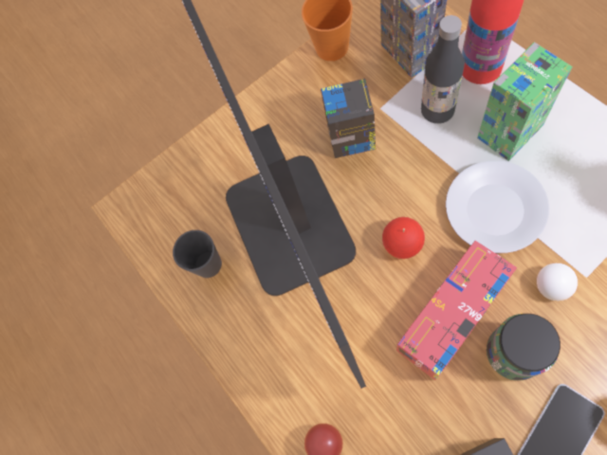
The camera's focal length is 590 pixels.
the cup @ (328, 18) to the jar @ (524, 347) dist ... 67.7 centimeters
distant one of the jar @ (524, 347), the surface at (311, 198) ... the surface at (311, 198)
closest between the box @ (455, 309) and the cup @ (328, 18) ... the box
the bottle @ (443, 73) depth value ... 90.5 centimeters
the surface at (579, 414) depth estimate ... 84.8 centimeters
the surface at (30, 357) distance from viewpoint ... 180.2 centimeters
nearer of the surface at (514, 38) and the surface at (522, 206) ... the surface at (522, 206)
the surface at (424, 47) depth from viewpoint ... 101.7 centimeters
